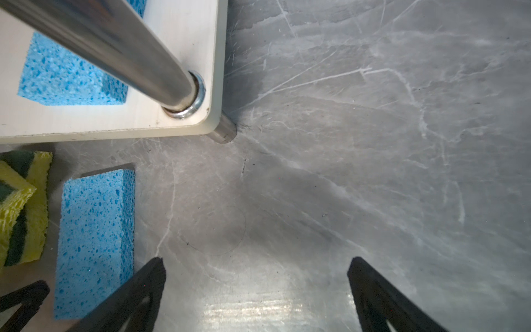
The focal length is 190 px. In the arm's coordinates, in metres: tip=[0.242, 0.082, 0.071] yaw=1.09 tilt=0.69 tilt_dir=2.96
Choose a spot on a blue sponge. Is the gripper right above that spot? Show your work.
Blue sponge: pixel (96, 228)
Where the gripper would land: (275, 240)
Offset right in the picture ≈ -0.171 m
Offset up in the picture ≈ 0.006 m
Picture right, in the arm's axes = (cos(yaw), sin(yaw)) = (cos(1.09), sin(1.09)) = (0.462, 0.887)
Picture up, in the arm's axes = (-sin(yaw), cos(yaw)) = (-0.887, 0.462)
Move = offset right * picture right + offset up * picture up = -0.171 * (0.462, 0.887) + 0.006 * (-0.887, 0.462) = (-0.084, -0.149) m
Goal = tip + move = (0.242, 0.082) + (-0.084, -0.149) = (0.158, -0.067) m
Length of the move = sqrt((-0.084)^2 + (-0.149)^2) = 0.171 m
Lined up (within 0.02 m)? 0.171 >= 0.02, so no
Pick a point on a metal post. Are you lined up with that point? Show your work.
Metal post: pixel (100, 29)
Where the gripper would land: (275, 240)
Offset right in the picture ≈ -0.040 m
Offset up in the picture ≈ 0.086 m
Picture right, in the arm's axes = (cos(yaw), sin(yaw)) = (cos(1.09), sin(1.09)) = (0.462, 0.887)
Picture up, in the arm's axes = (-sin(yaw), cos(yaw)) = (-0.887, 0.462)
Move = offset right * picture right + offset up * picture up = -0.040 * (0.462, 0.887) + 0.086 * (-0.887, 0.462) = (-0.095, 0.004) m
Goal = tip + move = (0.242, 0.082) + (-0.095, 0.004) = (0.147, 0.086) m
Length of the move = sqrt((-0.095)^2 + 0.004^2) = 0.095 m
Lined up (within 0.02 m)? 0.095 >= 0.02, so no
